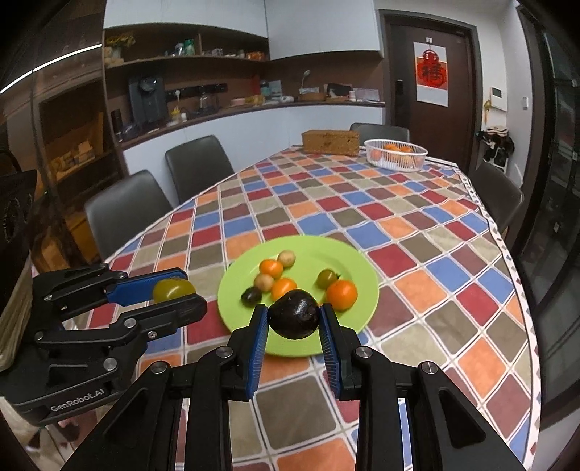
Prompt: Would it be incorrect to say the dark avocado sits farther from the lens than the small green tomato at pixel <327, 277>?
Response: Yes

Prompt: A robot must accept the correct claim about distance to the camera. Which does it accept: the small green tomato at pixel <327, 277> is nearer or the dark avocado is nearer?
Response: The dark avocado is nearer

